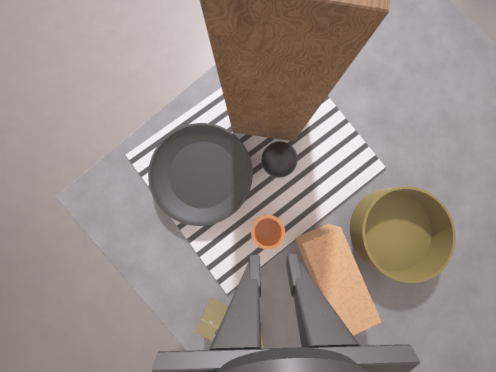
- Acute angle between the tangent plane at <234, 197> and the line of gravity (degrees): 64 deg
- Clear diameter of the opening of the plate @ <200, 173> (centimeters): 15.8 centimetres
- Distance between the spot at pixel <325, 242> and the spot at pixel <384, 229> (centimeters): 12.6 centimetres
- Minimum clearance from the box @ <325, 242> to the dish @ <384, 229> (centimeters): 2.5 centimetres
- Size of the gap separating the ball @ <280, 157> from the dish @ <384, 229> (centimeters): 12.5 centimetres
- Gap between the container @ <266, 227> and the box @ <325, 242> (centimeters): 2.5 centimetres
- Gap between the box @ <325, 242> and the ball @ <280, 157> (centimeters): 9.9 centimetres
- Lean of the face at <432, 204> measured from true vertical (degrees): 2 deg
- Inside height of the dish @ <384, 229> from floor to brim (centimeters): 3.6 centimetres
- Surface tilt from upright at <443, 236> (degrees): 1 deg
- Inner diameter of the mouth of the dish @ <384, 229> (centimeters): 13.5 centimetres
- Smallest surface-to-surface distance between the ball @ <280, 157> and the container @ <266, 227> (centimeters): 5.9 centimetres
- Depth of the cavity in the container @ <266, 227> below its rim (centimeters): 3.7 centimetres
